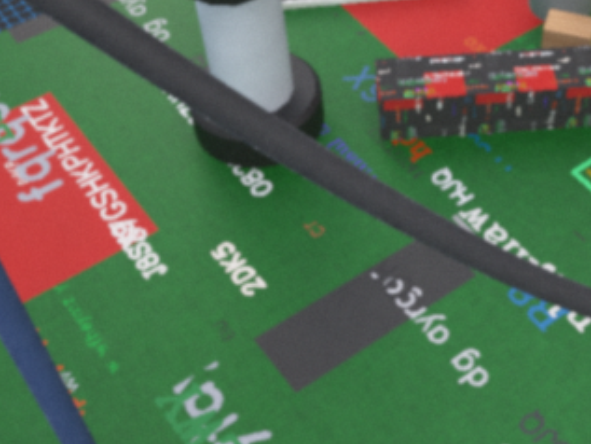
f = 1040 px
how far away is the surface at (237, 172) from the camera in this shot 0.727 meters.
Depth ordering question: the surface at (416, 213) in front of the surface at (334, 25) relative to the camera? Yes
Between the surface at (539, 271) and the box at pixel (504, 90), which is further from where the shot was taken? I'd go with the box at pixel (504, 90).
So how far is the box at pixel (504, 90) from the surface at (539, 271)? 0.340 meters
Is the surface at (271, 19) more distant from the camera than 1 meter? No
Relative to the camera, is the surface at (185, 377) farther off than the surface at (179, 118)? No
